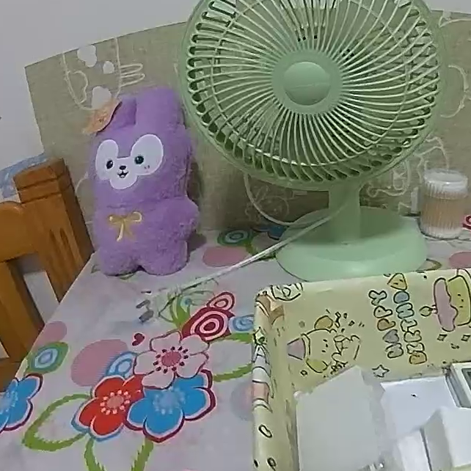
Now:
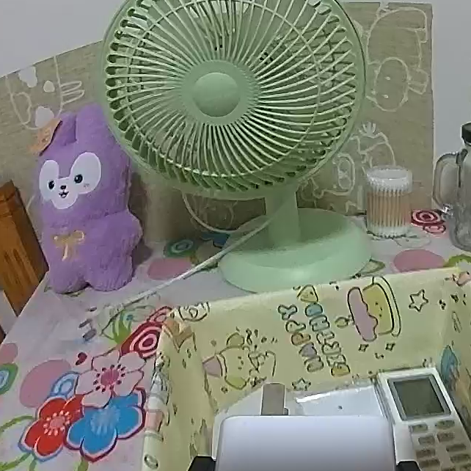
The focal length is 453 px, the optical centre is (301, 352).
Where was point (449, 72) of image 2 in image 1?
out of view
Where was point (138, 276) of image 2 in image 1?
[192, 262]
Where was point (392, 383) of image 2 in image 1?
[467, 373]
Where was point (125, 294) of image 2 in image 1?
[180, 279]
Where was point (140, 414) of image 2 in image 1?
[208, 396]
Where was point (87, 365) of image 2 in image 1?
[145, 346]
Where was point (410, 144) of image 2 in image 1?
[463, 151]
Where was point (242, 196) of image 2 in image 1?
[314, 187]
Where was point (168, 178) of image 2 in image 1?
[243, 164]
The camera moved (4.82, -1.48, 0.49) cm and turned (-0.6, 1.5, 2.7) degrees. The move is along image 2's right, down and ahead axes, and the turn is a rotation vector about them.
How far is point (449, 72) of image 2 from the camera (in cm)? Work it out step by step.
In image 1: out of view, so can't triangulate
Estimated depth ≈ 46.6 cm
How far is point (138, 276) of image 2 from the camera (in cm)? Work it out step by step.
In image 1: (192, 262)
Lens distortion: too large to triangulate
Estimated depth ≈ 51.9 cm
